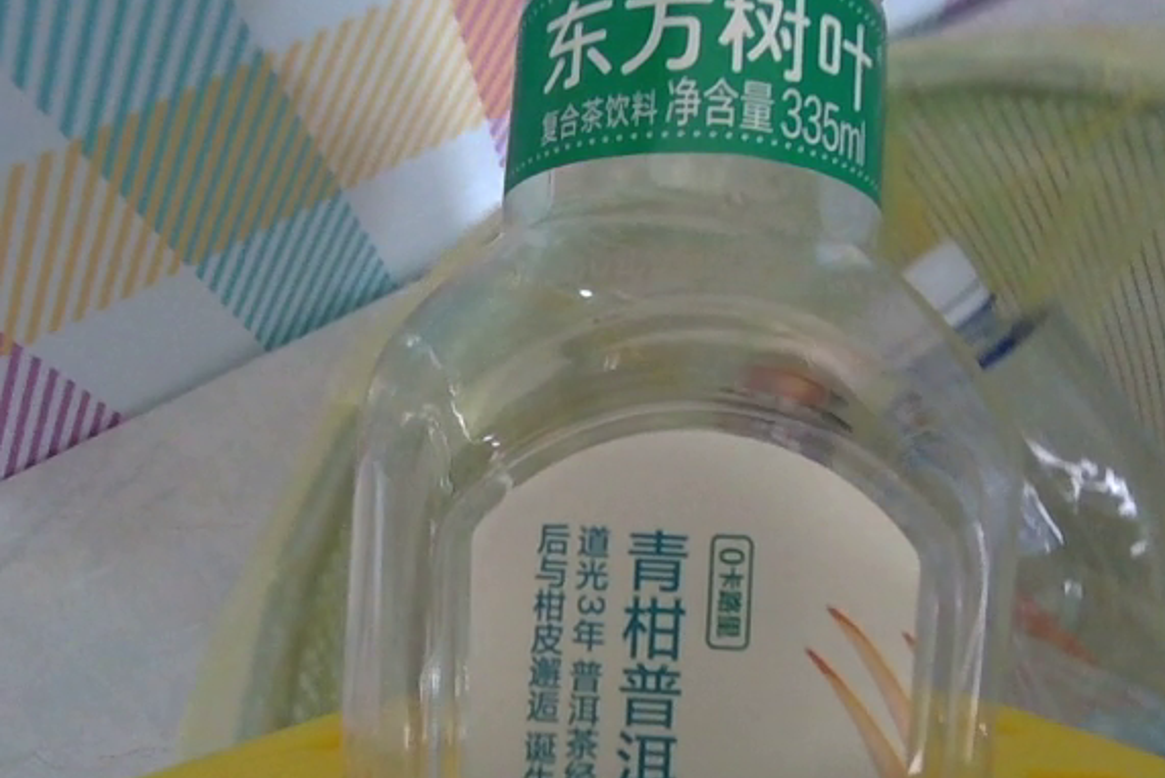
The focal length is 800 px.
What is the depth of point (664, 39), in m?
0.087
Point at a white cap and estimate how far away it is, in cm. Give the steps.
Location: (945, 276)
Edge pixels: (925, 256), (979, 312)
Size in the image = sqrt((979 - 925)^2 + (312 - 256)^2) = 78 px
Physical size: about 1.9 cm
Depth = focal length * physical size / size in the image = 800 * 1.9 / 78 = 19.5 cm
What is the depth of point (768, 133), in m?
0.086
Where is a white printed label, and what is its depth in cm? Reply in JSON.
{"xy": [696, 601], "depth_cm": 6.0}
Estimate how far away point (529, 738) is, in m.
0.058
